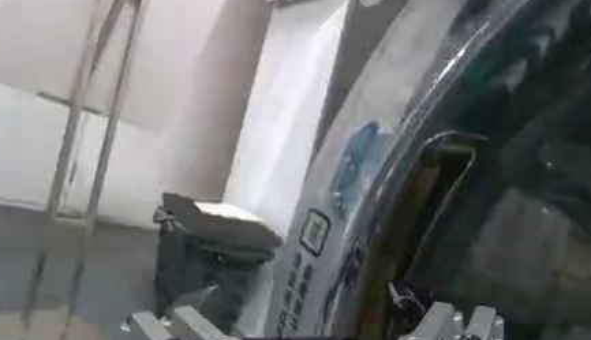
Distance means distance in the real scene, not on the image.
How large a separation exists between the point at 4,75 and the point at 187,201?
74.1 centimetres

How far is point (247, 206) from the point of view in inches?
77.25

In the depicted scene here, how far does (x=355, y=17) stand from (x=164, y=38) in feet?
4.054

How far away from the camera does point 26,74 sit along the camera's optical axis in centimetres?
118.2

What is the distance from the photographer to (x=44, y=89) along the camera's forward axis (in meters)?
1.226

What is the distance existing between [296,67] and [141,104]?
27.16 inches

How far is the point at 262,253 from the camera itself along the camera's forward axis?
61.35 inches

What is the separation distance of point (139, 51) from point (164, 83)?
0.448 ft

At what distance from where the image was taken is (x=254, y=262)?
1.560m

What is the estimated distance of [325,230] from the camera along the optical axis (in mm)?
219

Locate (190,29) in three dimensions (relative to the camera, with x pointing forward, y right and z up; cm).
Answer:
(145.9, -34.3, 45.6)

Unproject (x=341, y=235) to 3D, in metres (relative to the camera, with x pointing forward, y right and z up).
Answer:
(0.210, 0.022, -0.031)

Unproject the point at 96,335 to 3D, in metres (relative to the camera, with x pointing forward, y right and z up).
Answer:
(1.334, -0.615, -0.508)

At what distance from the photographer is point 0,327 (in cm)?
120.0

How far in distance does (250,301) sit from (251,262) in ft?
0.506

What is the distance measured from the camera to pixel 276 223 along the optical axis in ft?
5.860

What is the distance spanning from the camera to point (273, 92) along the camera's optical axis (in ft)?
6.430
